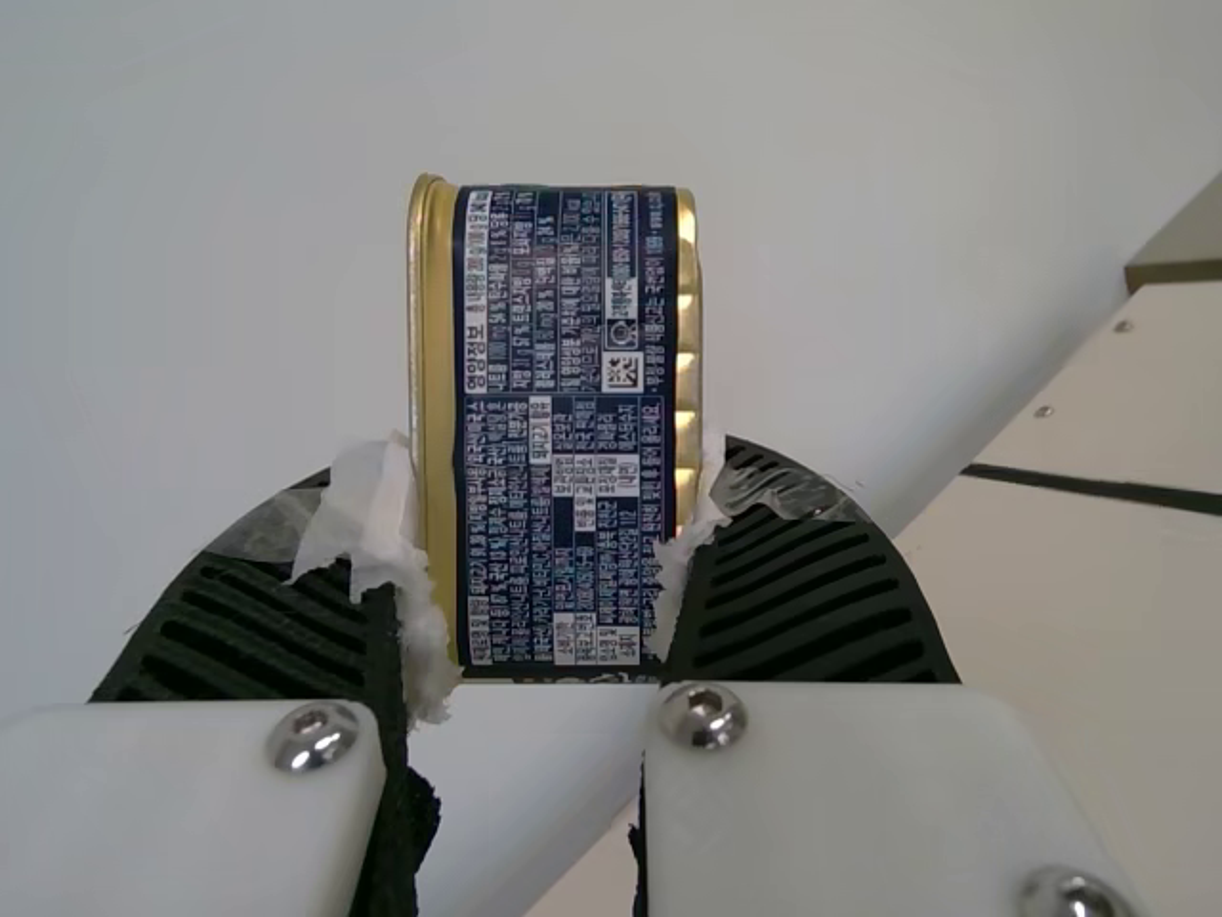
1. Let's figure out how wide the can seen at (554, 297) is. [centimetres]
Around 4.5 centimetres, I'd say.
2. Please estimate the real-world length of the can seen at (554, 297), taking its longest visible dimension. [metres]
Around 0.076 metres long.
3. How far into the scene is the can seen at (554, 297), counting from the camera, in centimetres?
The depth is 11.3 centimetres.
